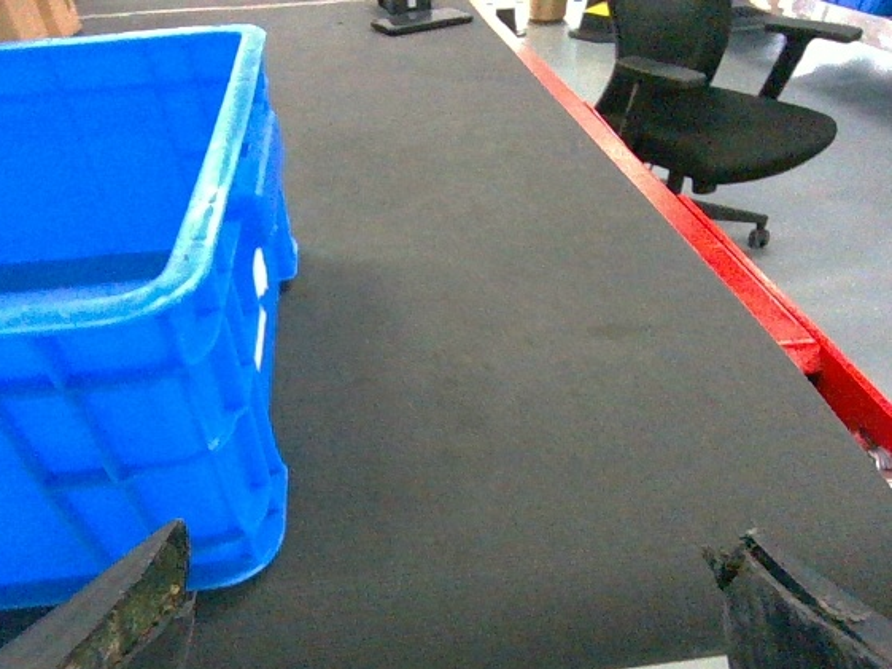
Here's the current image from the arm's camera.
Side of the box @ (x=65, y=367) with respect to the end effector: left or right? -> left
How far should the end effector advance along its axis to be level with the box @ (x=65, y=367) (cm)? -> 10
